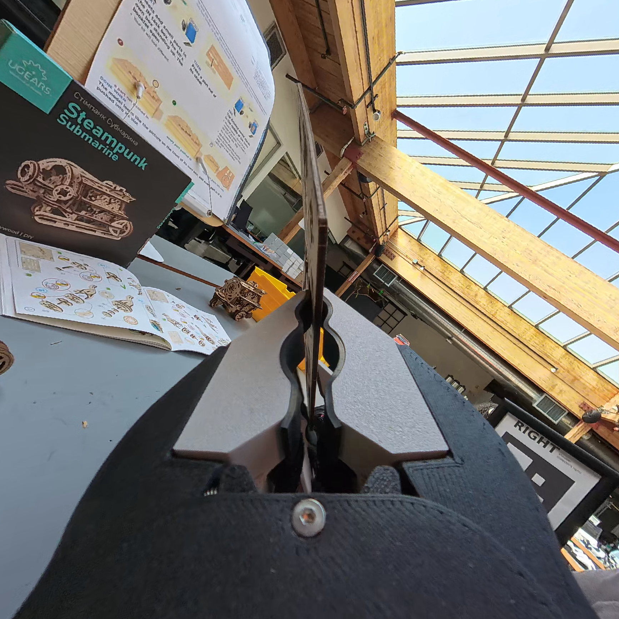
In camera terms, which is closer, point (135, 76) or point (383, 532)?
point (383, 532)

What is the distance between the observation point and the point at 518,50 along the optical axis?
3.831 m

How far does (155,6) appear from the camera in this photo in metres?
0.393

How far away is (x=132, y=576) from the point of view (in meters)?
0.043

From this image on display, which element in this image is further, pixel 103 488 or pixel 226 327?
pixel 226 327

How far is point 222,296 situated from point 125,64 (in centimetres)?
35.7

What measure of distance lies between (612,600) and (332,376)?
0.396m

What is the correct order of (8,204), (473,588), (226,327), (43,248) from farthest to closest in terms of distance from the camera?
1. (226,327)
2. (43,248)
3. (8,204)
4. (473,588)

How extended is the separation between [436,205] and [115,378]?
5.051 m

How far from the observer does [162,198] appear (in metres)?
0.397

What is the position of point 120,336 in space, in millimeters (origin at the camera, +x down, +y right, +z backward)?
(30, -196, -306)

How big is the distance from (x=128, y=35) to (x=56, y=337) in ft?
1.281

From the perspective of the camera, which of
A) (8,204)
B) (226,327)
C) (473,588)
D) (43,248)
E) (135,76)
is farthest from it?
(226,327)

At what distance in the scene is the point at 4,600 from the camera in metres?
0.120

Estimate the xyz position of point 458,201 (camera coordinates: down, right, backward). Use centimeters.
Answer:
(-163.9, 231.3, -440.2)

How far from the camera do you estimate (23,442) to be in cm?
17.3

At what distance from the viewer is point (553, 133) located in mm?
4838

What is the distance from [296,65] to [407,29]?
1.649 m

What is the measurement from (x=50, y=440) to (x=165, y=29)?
20.36 inches

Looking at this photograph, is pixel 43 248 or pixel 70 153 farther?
pixel 43 248

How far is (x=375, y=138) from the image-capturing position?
500.3 cm

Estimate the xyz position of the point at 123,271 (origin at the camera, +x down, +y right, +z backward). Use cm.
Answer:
(-4.9, -24.8, -39.6)

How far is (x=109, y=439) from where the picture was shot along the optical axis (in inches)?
8.27
